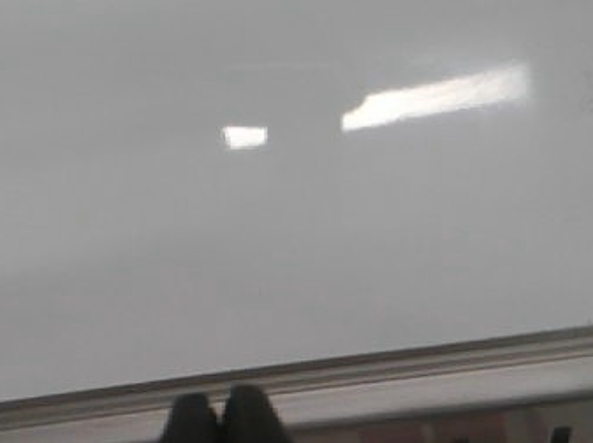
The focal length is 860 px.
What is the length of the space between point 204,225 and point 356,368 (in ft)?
0.196

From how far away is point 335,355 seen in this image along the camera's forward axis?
0.248m

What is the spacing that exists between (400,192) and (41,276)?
0.105 m

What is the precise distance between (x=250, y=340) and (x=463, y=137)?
0.082 m

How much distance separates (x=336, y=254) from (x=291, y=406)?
0.047 metres

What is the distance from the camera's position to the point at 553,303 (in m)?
0.244

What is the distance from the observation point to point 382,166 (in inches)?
9.36

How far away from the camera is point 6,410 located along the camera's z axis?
0.251 m

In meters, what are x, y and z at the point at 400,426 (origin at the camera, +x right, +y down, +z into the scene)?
(0.030, 0.059, 0.253)

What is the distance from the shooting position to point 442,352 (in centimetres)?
24.8

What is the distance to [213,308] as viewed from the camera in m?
0.245

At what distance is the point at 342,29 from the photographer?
0.232m

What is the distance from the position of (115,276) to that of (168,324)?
0.020m

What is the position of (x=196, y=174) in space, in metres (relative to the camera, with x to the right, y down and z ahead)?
(-0.028, -0.013, 0.238)

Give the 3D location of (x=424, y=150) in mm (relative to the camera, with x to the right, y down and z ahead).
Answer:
(35, -19, 237)

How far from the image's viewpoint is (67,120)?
236 millimetres

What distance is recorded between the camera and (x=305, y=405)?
249mm

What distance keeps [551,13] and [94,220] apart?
0.135 m
